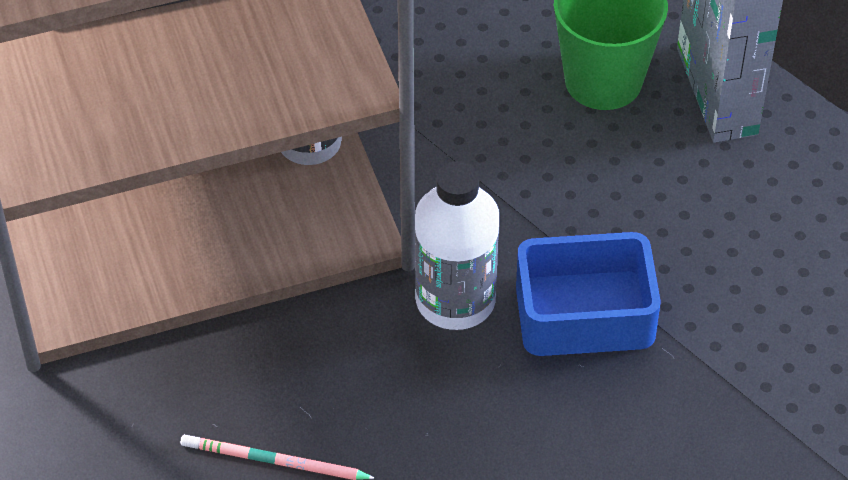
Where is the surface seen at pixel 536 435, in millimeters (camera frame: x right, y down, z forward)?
(81, 141, 1605)

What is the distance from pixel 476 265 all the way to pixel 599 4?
0.976ft

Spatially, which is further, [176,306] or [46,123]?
[176,306]

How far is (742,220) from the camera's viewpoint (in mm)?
1723

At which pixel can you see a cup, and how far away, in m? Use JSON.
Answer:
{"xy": [605, 64], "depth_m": 1.735}

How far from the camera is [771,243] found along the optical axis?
1.710 meters

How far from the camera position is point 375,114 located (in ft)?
5.077

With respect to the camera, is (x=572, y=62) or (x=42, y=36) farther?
(x=572, y=62)

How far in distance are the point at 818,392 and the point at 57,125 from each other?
0.580 m

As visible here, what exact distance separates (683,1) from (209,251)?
43.2 centimetres

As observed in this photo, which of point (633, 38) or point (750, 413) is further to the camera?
point (633, 38)

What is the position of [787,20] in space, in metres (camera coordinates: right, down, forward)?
(0.349, -0.211, 2.140)

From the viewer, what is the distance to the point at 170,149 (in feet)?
5.015

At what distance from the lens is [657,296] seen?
5.332 feet

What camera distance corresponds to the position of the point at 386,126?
5.850 ft

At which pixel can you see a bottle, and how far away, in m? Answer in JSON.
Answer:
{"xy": [456, 249], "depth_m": 1.584}

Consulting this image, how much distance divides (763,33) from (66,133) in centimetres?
52.7

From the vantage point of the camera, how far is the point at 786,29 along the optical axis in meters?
2.149

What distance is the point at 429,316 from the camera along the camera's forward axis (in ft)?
5.450
